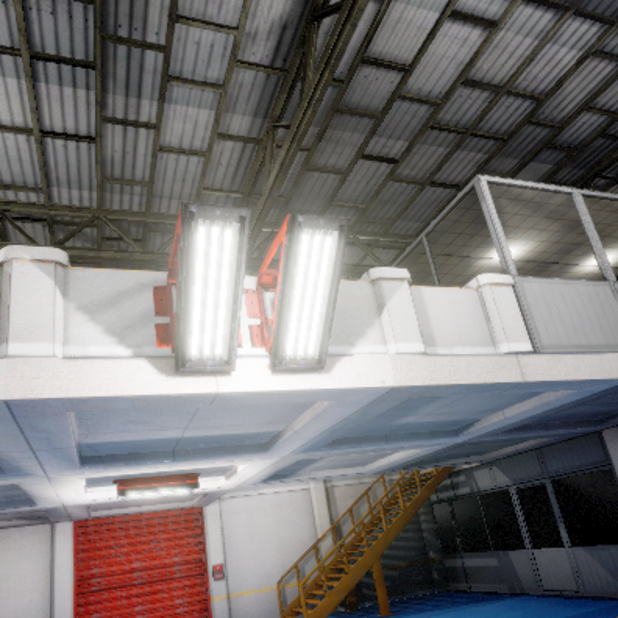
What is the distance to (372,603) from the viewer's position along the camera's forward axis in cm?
1581

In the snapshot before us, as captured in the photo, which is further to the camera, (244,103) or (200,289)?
(244,103)

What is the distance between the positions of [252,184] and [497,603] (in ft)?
41.1

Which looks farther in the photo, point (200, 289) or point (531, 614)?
point (531, 614)

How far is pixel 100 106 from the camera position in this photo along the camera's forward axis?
8124mm

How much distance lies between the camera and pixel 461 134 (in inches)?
406

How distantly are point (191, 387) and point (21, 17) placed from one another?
5546 millimetres

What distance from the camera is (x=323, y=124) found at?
9.32 m

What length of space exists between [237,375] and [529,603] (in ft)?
39.3

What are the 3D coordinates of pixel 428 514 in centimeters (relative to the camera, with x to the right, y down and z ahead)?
(435, 761, 1790)

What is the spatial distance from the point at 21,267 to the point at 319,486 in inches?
557

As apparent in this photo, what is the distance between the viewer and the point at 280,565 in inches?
602

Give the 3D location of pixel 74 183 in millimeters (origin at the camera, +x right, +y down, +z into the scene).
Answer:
(-4465, -2321, 9518)

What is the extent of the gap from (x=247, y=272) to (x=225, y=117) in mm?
5110

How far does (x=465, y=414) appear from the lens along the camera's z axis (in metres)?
8.76

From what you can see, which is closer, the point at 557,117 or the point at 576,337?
the point at 576,337

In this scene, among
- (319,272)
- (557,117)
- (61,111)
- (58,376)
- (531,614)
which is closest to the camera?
(58,376)

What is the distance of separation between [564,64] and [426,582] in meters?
15.7

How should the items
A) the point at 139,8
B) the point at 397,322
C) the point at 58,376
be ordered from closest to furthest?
the point at 58,376, the point at 397,322, the point at 139,8

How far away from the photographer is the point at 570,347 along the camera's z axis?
7193mm

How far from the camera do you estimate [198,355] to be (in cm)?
486

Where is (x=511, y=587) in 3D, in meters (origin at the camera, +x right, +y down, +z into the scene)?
(6.01, 8.37, 14.43)

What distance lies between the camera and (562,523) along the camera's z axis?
1308 centimetres
